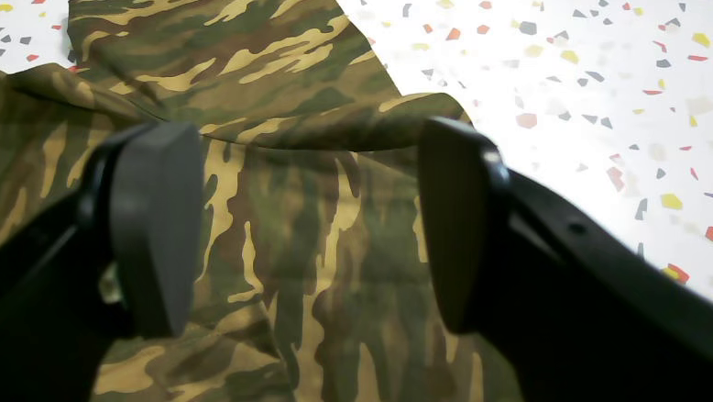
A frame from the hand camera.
From the camera's point of view, which is nearer: the spot at pixel column 707, row 93 or the spot at pixel column 203, row 386? the spot at pixel column 203, row 386
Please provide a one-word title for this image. Camouflage
Please estimate how far the spot at pixel column 288, row 108 lies from the point near column 237, row 47. Answer in m. Round it. 0.06 m
Which has more distance from the camera: the point near column 237, row 47 or the spot at pixel column 3, row 298? the point near column 237, row 47
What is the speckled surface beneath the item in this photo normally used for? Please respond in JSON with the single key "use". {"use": "supporting objects placed on it"}
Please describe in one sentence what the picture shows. A piece of camouflage-patterned fabric in green, brown and tan lies folded on a white surface with multicoloured speckles, with two dark, blurred gripper fingers in the foreground.
